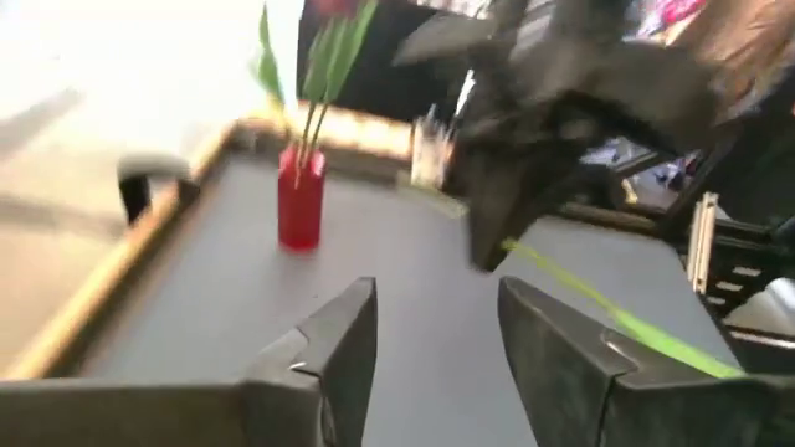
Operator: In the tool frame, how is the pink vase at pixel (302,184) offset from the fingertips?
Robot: 119 mm left, 50 mm down, 330 mm forward
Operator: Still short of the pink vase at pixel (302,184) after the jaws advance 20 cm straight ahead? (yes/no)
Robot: yes
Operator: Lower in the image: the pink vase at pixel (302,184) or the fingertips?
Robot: the fingertips
